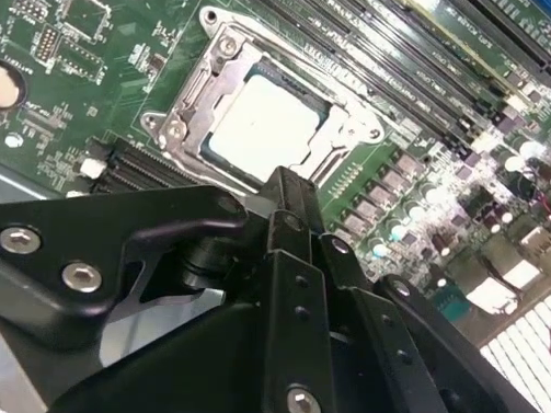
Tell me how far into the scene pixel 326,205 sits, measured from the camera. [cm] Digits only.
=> 24
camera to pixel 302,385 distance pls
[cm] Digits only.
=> 7
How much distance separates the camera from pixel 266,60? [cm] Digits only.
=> 20
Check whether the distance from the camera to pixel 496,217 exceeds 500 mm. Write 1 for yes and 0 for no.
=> 0
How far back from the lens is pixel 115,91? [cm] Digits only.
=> 20
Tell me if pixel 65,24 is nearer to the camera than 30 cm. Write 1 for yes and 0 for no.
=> 1
